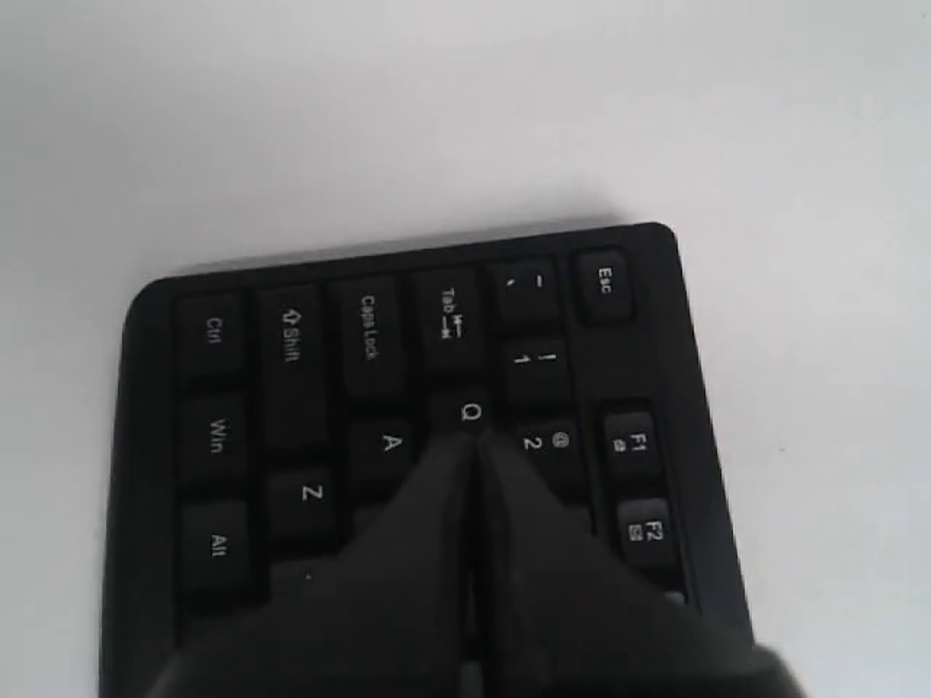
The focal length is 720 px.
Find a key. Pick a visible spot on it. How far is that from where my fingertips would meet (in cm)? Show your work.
Where the fingertips would meet: pixel (473, 520), depth ≈ 12.0 cm
Key: pixel (288, 311), depth ≈ 17.4 cm
Ahead = object depth − fingertip depth = 17.4 − 12.0 = 5.4 cm
Right of the fingertips ≈ -4.4 cm
Down from the fingertips ≈ -3.6 cm
Distance = √(ahead² + right² + down²) = √(5.4² + (-4.4)² + (-3.6)²) = 7.8 cm
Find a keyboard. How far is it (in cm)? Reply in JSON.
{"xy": [285, 391], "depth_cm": 16.9}
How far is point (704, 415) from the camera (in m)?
0.166
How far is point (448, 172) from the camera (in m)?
0.201
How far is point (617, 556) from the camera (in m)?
0.158
